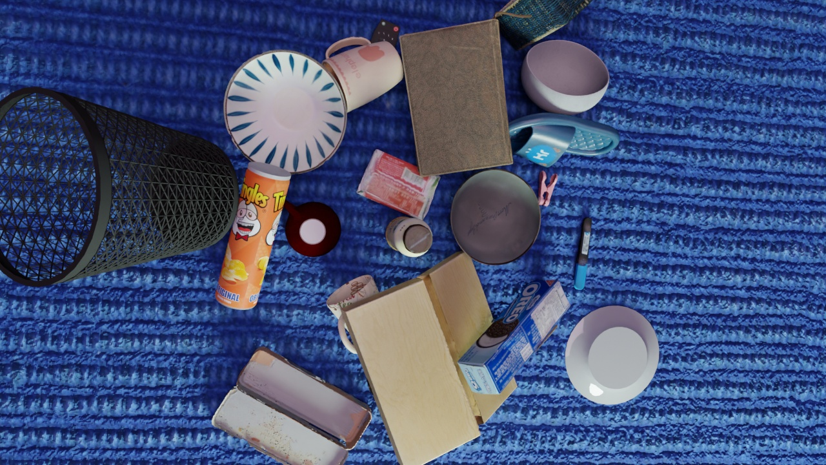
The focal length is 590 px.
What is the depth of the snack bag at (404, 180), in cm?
93.6
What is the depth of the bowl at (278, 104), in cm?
88.0
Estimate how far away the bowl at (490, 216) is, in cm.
95.1
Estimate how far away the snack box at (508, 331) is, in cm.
90.8
